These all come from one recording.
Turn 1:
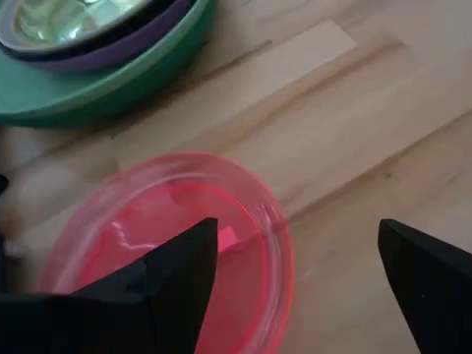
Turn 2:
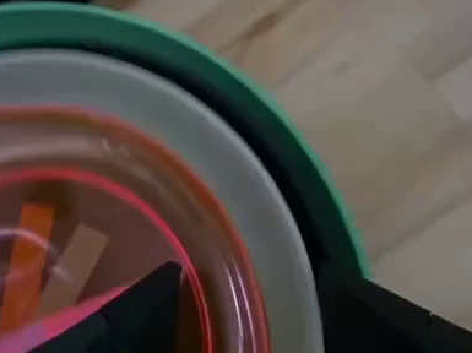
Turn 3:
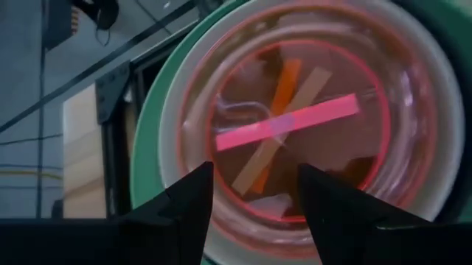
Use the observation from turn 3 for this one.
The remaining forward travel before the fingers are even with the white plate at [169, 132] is 9 centimetres.
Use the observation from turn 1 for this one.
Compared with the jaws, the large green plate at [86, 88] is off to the left.
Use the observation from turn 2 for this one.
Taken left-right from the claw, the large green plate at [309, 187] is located 2 centimetres to the right.
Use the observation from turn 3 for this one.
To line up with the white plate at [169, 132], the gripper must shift left.
